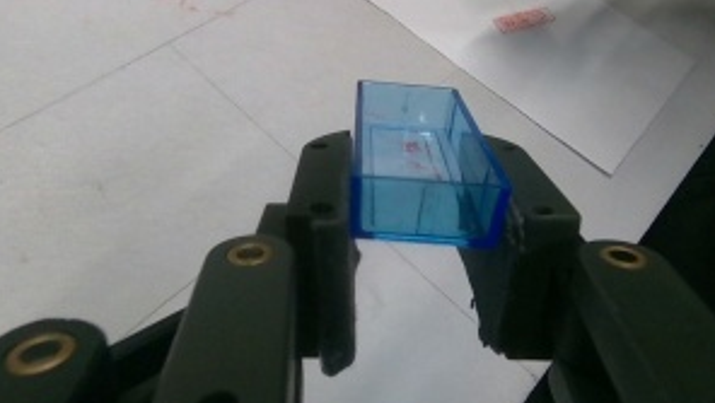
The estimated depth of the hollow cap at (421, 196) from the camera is 0.089 m.
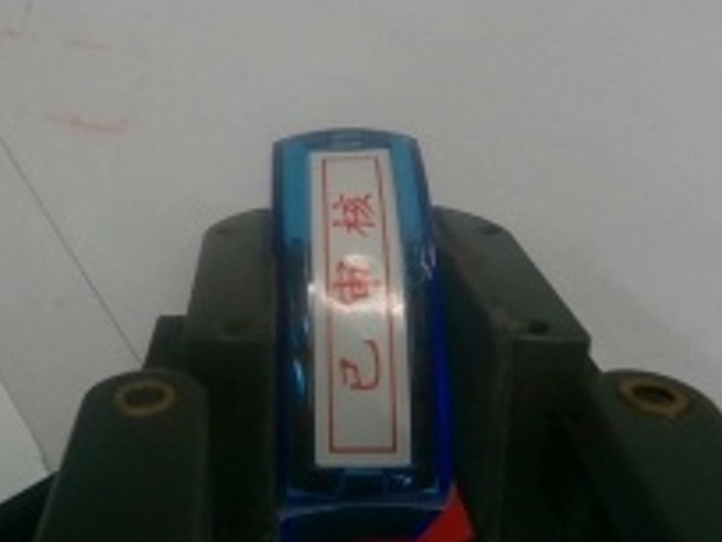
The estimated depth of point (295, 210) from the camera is 0.090 m.
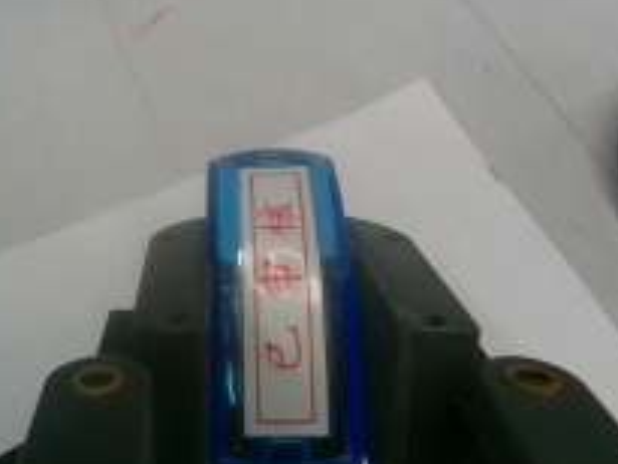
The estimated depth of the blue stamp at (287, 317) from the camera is 0.083 m.
